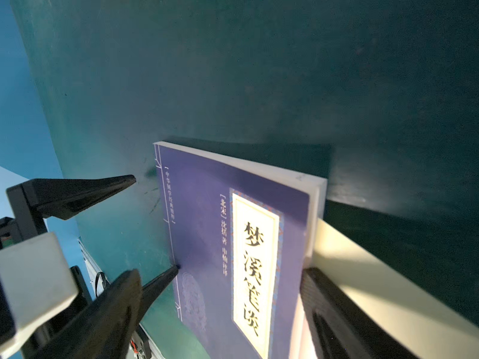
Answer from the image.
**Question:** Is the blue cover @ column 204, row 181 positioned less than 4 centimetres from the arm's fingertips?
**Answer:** No

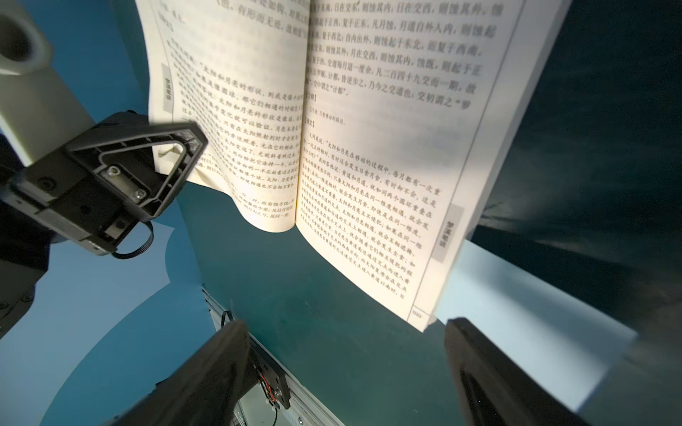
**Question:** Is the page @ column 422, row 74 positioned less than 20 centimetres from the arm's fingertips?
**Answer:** Yes

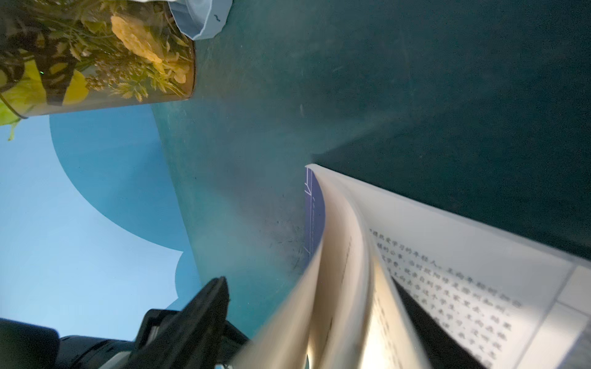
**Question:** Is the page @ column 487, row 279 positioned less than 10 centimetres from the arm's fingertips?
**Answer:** Yes

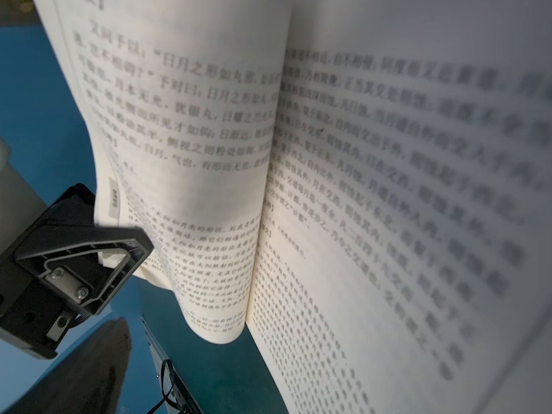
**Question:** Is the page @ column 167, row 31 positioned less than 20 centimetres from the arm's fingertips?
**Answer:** Yes

